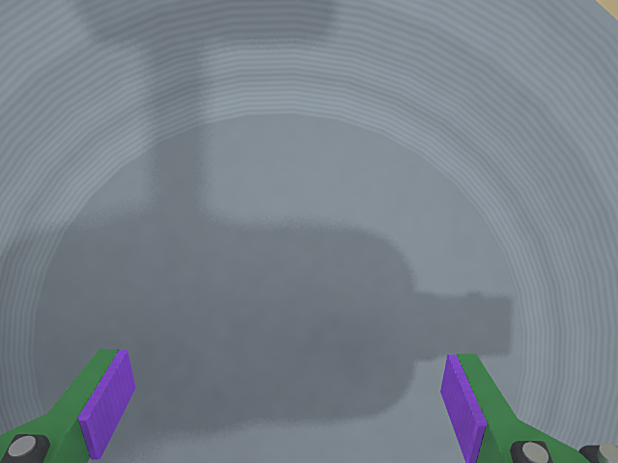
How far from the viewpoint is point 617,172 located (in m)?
0.119

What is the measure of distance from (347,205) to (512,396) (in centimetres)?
8.2

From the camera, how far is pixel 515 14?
11.1 centimetres

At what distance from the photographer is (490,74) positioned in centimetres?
11.6

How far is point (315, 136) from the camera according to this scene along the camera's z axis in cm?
12.5

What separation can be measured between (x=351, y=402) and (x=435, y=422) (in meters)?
0.028

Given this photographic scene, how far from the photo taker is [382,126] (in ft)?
0.407

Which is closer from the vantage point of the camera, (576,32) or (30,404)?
(576,32)

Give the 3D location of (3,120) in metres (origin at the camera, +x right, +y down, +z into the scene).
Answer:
(-0.083, -0.030, 0.114)

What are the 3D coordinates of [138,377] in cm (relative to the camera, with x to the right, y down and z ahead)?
(-5.3, 4.6, 13.3)

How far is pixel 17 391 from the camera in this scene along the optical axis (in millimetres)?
130

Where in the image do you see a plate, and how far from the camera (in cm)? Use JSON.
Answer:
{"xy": [310, 219], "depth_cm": 12.8}

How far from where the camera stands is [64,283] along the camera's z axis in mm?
128

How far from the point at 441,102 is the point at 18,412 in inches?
6.23

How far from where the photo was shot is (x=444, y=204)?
0.128 meters

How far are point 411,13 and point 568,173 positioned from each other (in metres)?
0.063
